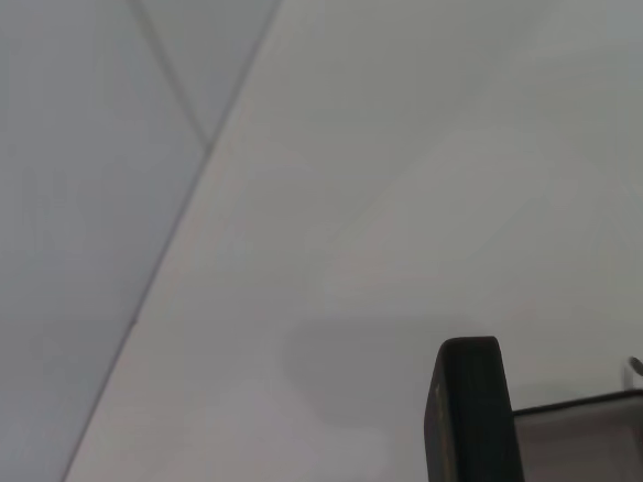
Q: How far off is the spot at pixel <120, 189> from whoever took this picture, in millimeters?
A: It's roughly 371 mm from the lens.
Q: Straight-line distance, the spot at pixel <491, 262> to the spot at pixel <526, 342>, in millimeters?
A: My estimate is 52 mm.
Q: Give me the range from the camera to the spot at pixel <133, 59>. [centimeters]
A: Depth: 37.6 cm.
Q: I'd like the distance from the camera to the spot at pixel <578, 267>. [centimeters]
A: It's roughly 34.8 cm from the lens.
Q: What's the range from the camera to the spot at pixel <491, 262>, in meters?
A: I'd estimate 0.364 m.
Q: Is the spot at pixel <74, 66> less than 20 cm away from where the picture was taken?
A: No
